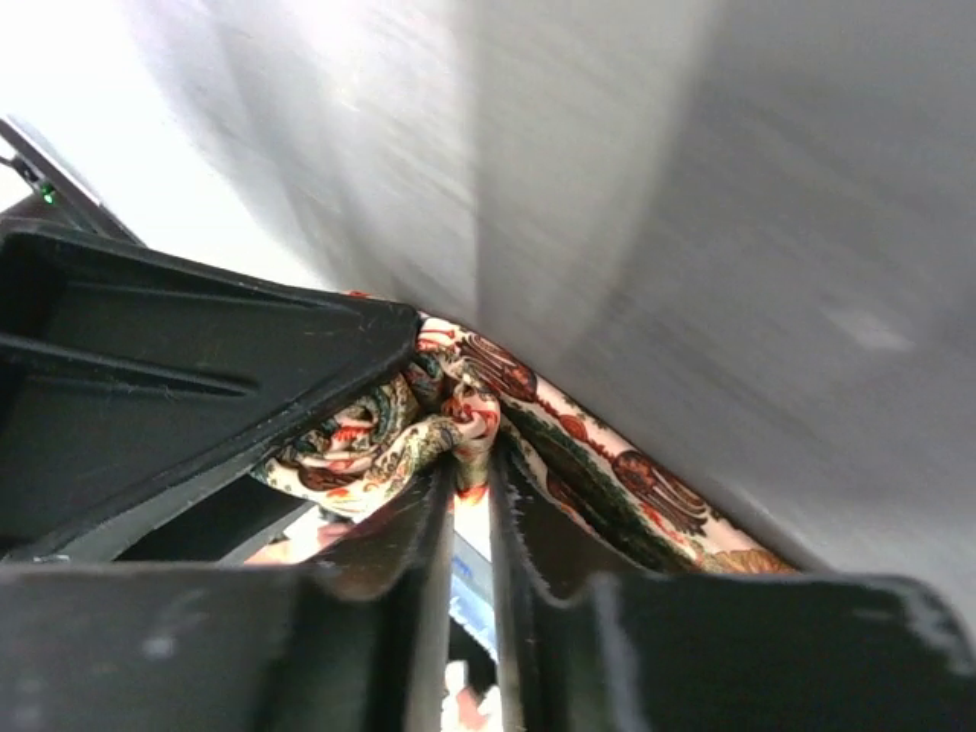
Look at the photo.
**Question:** What's the distance between the gripper's fingertips and the fabric at x=465, y=389? [m] Leave out the unit.
**Answer:** 0.034

